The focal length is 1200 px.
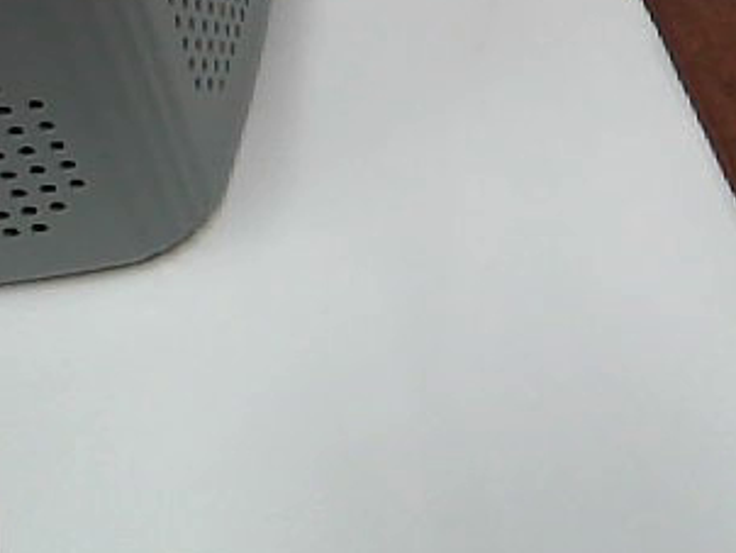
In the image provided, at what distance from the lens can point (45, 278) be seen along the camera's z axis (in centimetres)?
47.4

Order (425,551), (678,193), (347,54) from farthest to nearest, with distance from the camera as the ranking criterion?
(347,54) → (678,193) → (425,551)

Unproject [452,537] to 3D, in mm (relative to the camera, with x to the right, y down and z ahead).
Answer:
(27, 82, 386)

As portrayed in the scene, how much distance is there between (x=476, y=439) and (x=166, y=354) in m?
0.120

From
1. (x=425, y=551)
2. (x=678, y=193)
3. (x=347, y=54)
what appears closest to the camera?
(x=425, y=551)

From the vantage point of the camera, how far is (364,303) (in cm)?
44.5

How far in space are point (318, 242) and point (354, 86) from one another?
86 mm

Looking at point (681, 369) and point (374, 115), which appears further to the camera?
point (374, 115)

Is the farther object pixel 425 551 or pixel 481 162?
pixel 481 162

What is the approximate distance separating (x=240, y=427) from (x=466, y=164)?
0.461ft

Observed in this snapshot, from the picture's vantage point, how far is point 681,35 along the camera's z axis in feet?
1.650

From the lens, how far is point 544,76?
0.502 metres

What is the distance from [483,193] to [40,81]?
0.578 feet

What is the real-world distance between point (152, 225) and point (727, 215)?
0.215 meters

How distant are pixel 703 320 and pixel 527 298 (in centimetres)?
6.1

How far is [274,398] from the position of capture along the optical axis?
42.6 centimetres

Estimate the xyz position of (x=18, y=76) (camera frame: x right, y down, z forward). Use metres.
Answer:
(-0.109, -0.063, 0.376)

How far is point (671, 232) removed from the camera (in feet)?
1.459

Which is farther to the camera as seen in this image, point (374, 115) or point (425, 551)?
point (374, 115)

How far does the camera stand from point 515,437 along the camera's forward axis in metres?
0.404

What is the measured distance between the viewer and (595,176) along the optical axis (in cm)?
46.6

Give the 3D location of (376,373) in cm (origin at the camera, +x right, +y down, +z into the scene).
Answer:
(0.3, 3.4, 42.6)

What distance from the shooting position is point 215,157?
468 mm
